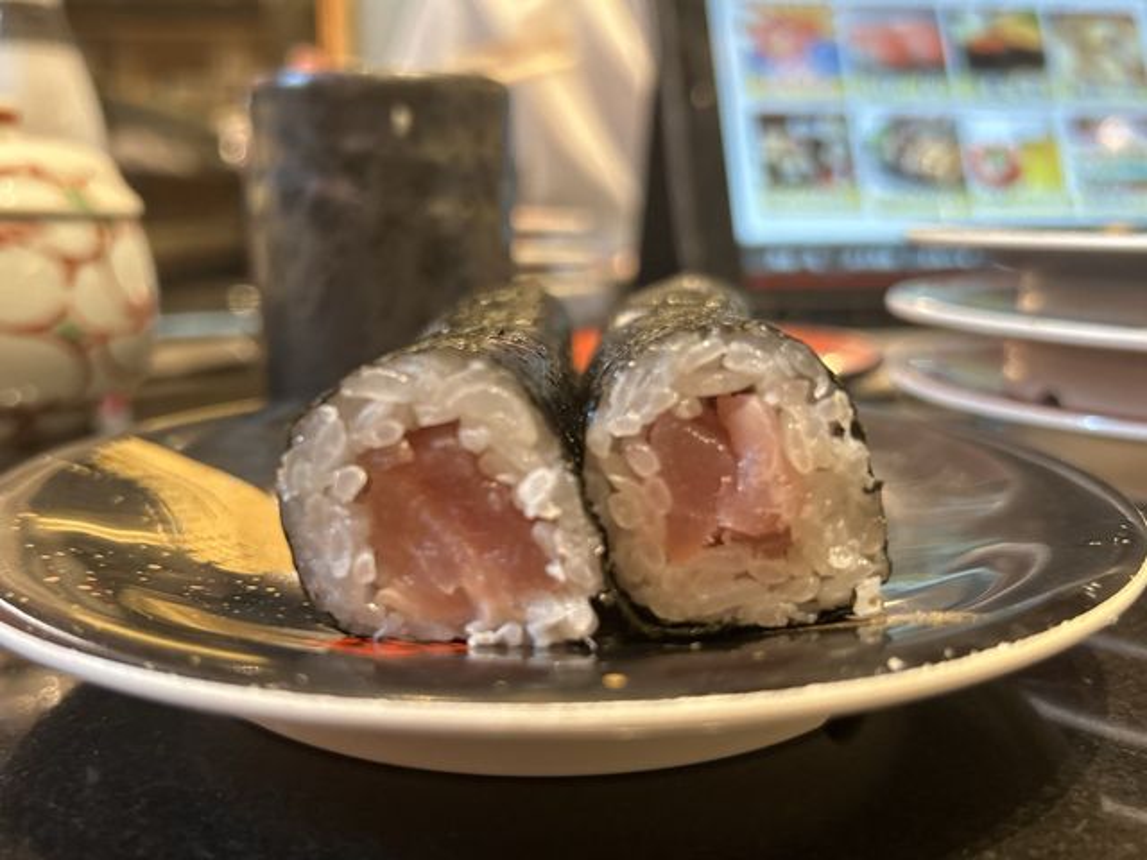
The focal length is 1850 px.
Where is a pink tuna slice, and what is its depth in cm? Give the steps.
Pixel: (448, 534)
Edges: (388, 448), (509, 620)
Apparent span = sqrt((509 - 388)^2 + (620 - 448)^2) = 210 px
Real span: about 2.1 cm
Depth = focal length * real span / apparent span = 1850 * 2.1 / 210 = 18.5 cm
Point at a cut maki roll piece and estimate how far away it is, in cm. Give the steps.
Pixel: (450, 484)
Edges: (407, 638), (508, 287)
Apparent span = sqrt((508 - 407)^2 + (638 - 287)^2) = 365 px
Real span: about 3.6 cm
Depth = focal length * real span / apparent span = 1850 * 3.6 / 365 = 18.2 cm
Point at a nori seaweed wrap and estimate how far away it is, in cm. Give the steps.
Pixel: (728, 470)
Edges: (638, 294), (803, 620)
Apparent span = sqrt((803 - 638)^2 + (620 - 294)^2) = 365 px
Real span: about 3.7 cm
Depth = focal length * real span / apparent span = 1850 * 3.7 / 365 = 18.8 cm
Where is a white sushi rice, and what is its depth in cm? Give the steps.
Pixel: (497, 455)
Edges: (296, 434), (601, 574)
Apparent span = sqrt((601 - 296)^2 + (574 - 434)^2) = 336 px
Real span: about 3.3 cm
Depth = focal length * real span / apparent span = 1850 * 3.3 / 336 = 18.2 cm
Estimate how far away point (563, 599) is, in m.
0.181
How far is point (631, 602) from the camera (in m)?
0.187
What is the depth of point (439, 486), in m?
0.184
